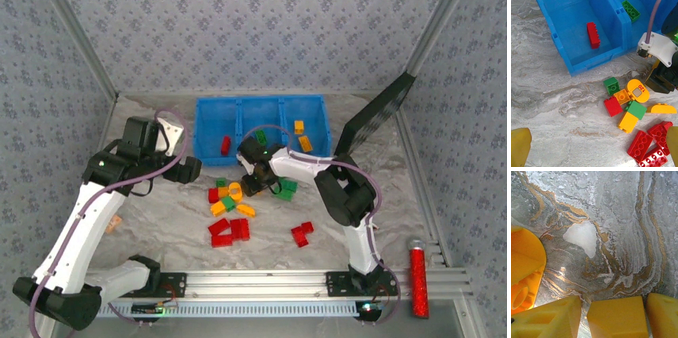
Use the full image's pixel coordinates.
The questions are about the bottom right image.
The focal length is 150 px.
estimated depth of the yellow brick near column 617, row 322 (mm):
75
